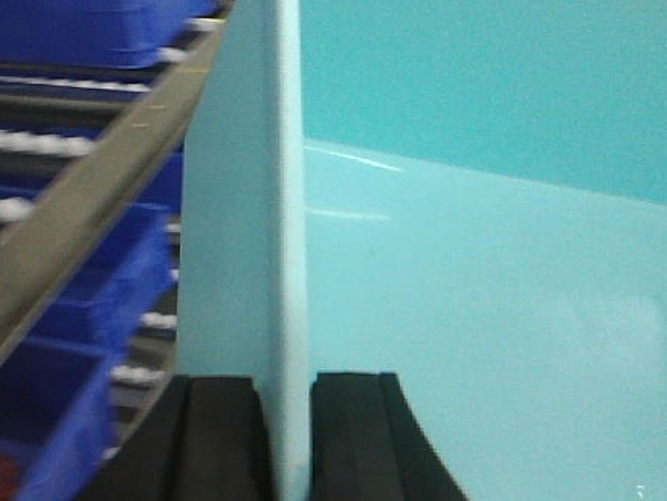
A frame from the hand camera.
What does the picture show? Two dark gripper fingers sit on either side of the wall of a pale aqua bin, with blue bins and rollers blurred at the left.
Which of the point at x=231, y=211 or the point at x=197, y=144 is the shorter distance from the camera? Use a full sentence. In this photo, of the point at x=231, y=211 and the point at x=197, y=144, the one closer to the camera is the point at x=231, y=211.
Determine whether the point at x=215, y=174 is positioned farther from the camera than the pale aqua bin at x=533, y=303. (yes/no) no
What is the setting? Beside a roller conveyor
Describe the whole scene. The upright edge of a pale aqua bin runs down the view between two dark gripper fingers, and its smooth interior fills the right side. On the left, blurry blue bins and pale rollers sit around a slanting greyish rail.
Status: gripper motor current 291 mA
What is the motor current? The gripper motor current is 291 mA.
